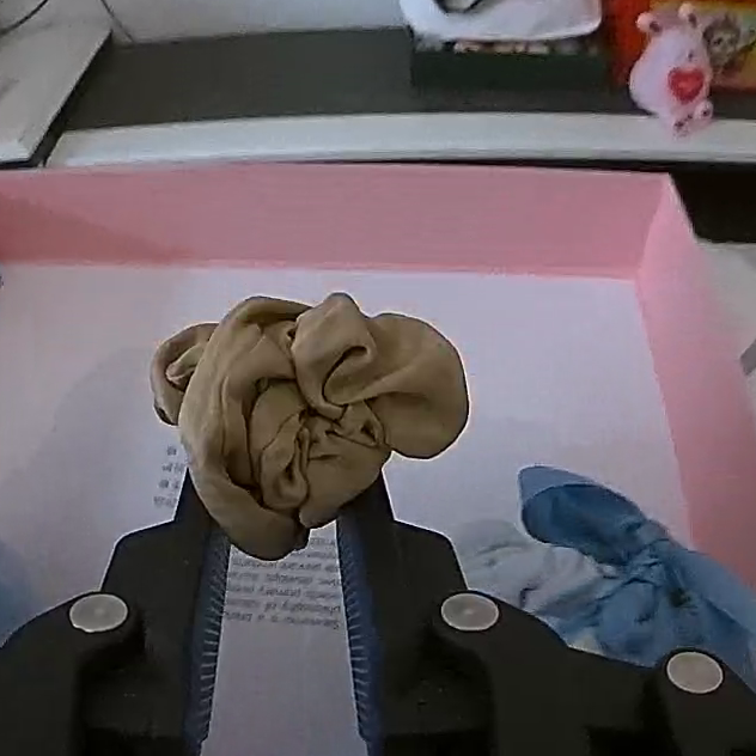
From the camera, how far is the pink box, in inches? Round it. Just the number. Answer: 10
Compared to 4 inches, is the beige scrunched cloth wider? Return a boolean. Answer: False
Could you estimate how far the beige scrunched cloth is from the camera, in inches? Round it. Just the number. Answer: 4
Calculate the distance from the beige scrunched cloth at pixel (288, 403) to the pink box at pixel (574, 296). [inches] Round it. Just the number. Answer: 8
